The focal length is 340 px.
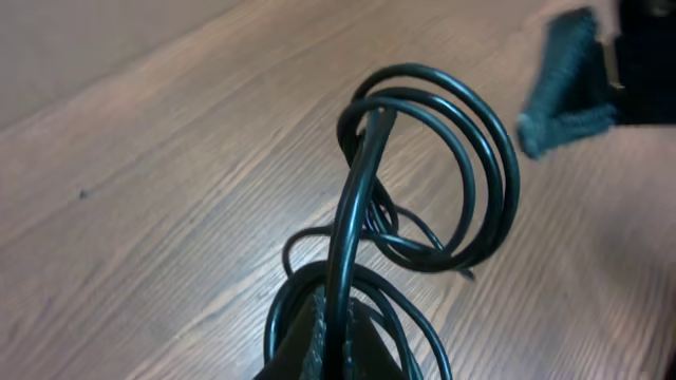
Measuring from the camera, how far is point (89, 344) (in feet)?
1.06

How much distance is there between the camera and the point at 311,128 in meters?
0.46

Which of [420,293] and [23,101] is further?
[23,101]

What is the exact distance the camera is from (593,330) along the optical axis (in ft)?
1.14

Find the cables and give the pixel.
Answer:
(449, 181)

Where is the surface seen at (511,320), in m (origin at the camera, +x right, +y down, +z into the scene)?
(0.177, 0.133, 0.349)

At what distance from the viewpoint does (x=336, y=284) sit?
8.4 cm

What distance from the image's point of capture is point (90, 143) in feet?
1.43

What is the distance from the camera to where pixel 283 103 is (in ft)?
1.57

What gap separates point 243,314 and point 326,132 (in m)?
0.24

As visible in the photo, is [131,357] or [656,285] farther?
[656,285]

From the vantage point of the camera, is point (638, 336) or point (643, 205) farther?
point (643, 205)

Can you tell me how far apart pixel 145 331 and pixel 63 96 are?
14.10 inches

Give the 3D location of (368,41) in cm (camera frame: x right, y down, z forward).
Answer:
(4.7, -23.9, 54.9)

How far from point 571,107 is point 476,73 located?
15.53 inches

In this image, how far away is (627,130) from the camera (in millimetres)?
479

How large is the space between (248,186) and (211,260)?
0.10 metres

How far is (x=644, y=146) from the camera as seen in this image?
46.6 cm
